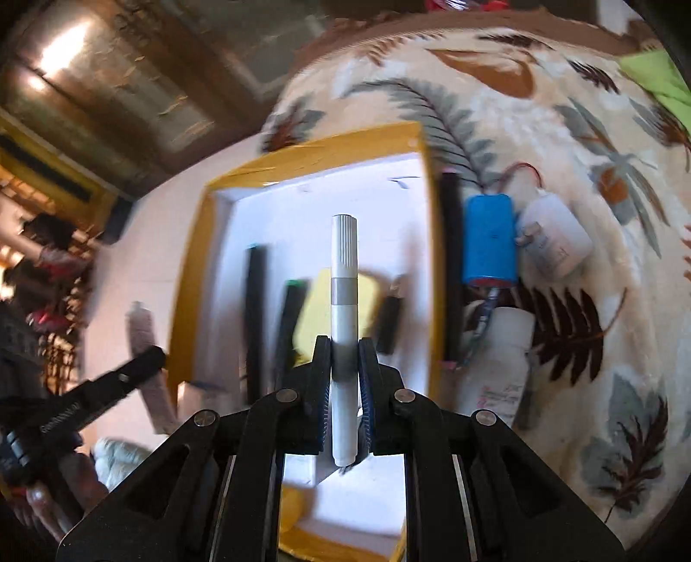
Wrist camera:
1. Scanning this photo from bottom to top, which do you reach first, the white bottle at [499, 368] or the black bar?
The white bottle
2. Would the black bar get closer to the centre if the camera's view shifted left?
No
3. Which of the black bar or the white bottle at [499, 368] would a wiper moving upward from the image's bottom border reach sooner?
The white bottle
4. For the shortest reach from an image edge to the black bar, should the arm enter from the right or left edge?
Right
